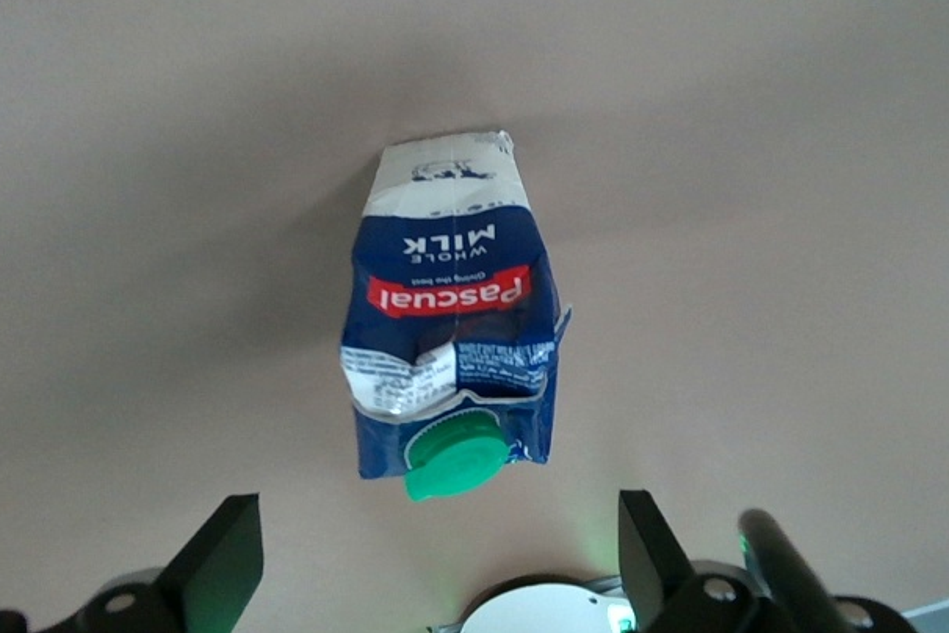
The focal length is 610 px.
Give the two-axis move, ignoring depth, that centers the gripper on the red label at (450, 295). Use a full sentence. Aiming the tool tip at the red label at (450, 295) without moving forward requires 2 millimeters right and 51 millimeters up.
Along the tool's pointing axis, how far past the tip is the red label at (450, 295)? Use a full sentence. In the pointing direction, the distance still to close between the jaws and the red label at (450, 295) is 38 millimeters.
